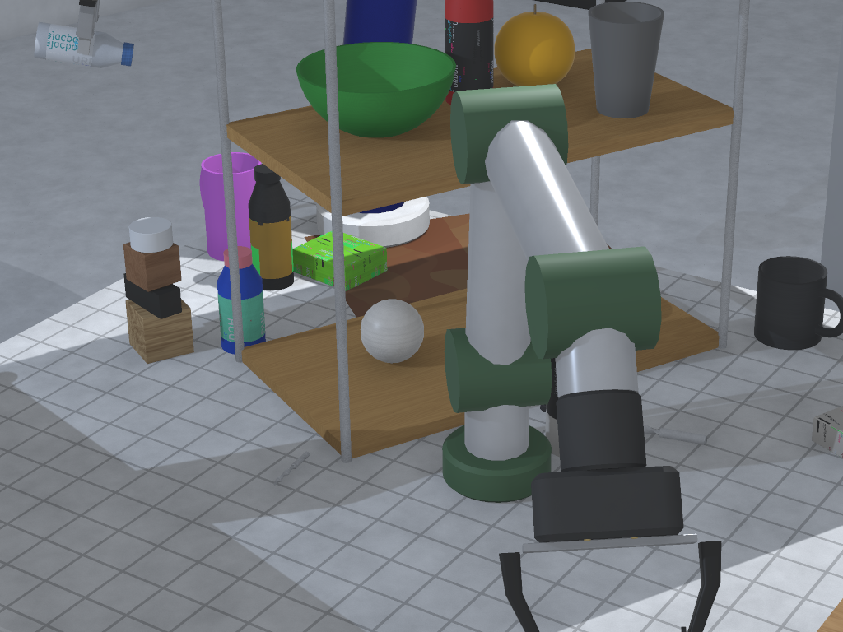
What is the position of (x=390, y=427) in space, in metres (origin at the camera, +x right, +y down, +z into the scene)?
(-0.030, 0.109, 1.781)

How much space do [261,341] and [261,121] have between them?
26.1cm

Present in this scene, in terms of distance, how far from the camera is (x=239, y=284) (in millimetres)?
1904

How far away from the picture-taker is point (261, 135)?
1791 millimetres

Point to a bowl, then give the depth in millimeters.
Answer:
(379, 76), 1855 millimeters

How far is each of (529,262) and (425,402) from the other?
1.606 feet

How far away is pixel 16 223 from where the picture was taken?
391.6 cm

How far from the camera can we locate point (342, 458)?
1.749m

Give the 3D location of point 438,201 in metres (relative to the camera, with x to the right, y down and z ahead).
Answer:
(0.037, -0.253, 3.992)

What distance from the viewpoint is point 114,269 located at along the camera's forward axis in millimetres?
3696

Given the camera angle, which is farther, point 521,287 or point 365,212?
point 365,212

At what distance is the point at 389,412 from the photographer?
1808mm

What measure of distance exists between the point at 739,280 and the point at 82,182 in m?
1.511

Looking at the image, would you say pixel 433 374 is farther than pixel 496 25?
No

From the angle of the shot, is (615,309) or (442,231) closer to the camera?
(615,309)

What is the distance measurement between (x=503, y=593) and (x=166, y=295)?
55.5 cm

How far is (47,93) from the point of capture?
467.2 centimetres

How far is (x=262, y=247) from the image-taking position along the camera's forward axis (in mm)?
2076
